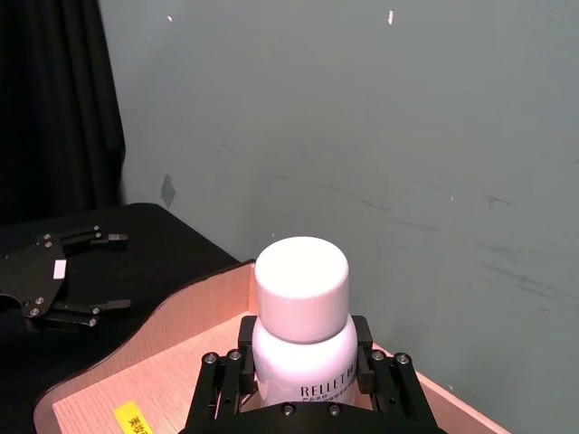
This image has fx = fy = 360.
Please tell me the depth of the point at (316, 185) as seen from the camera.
45.1 cm.

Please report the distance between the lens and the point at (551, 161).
26.7 cm.

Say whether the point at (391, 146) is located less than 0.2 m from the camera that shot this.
No.

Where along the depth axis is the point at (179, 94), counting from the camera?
64.3 cm.

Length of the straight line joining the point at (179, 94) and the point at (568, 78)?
57.1 cm.

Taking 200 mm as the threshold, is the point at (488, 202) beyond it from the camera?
Yes.

